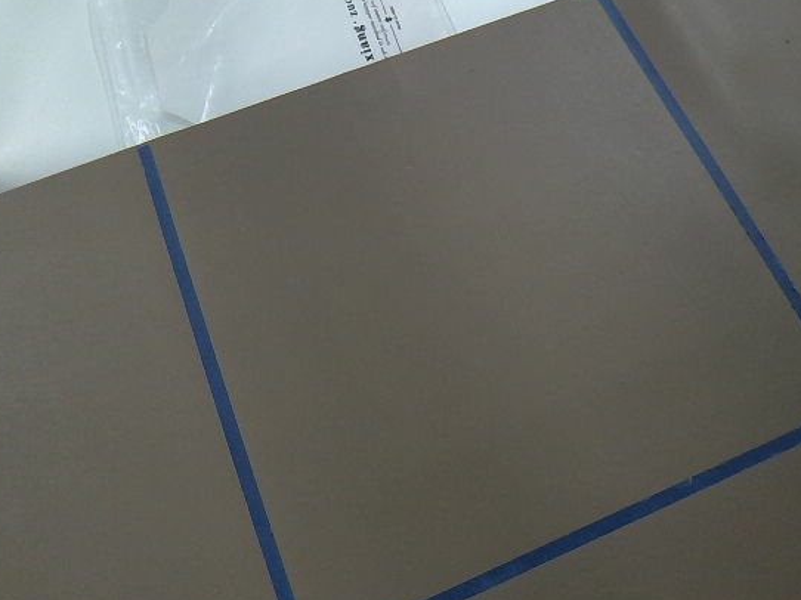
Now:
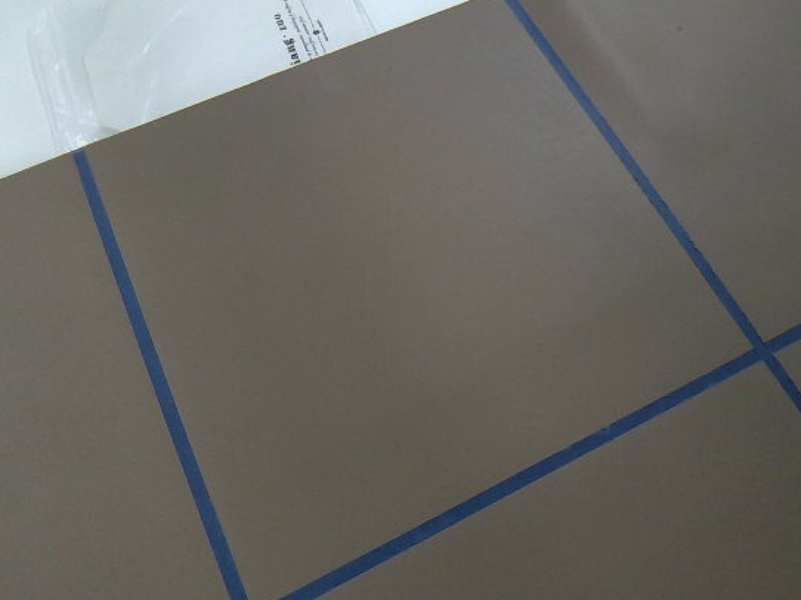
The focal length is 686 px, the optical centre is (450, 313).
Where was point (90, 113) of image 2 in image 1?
[152, 96]
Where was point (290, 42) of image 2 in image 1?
[361, 29]
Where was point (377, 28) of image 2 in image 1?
[455, 23]
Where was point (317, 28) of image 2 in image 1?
[389, 15]
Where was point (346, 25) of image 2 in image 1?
[421, 14]
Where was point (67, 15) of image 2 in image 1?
out of view
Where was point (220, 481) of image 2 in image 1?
[282, 508]
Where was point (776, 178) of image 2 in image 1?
out of view
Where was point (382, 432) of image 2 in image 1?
[450, 468]
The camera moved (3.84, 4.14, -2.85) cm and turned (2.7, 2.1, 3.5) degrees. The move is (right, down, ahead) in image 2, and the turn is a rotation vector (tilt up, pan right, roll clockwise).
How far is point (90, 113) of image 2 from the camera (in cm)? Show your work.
In image 1: (152, 96)
Lens distortion: small
Corrected for the turn = (152, 96) rotated by (-2.7, -2.1, -3.5) degrees = (114, 147)
Disparity in y = 147 - 113 = 34 px
Pixels from centre = 147 - 313 = -166 px
Depth = (focal length × move down - pixels from centre × move ahead) / disparity = (686 × 4.14 - (-166) × (-2.85)) / 34 = (2840.04 - 473.1) / 34 = 2366.94 / 34 = 69.6 cm
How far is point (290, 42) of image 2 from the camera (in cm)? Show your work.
In image 1: (361, 29)
Lens distortion: small
Corrected for the turn = (361, 29) rotated by (-2.7, -2.1, -3.5) degrees = (321, 71)
Disparity in x = 321 - 290 = 31 px
Pixels from centre = 321 - 450 = -129 px
Depth = (focal length × move right - pixels from centre × move ahead) / disparity = (686 × 3.84 - (-129) × (-2.85)) / 31 = (2634.24 - 367.65) / 31 = 2266.59 / 31 = 73.1 cm
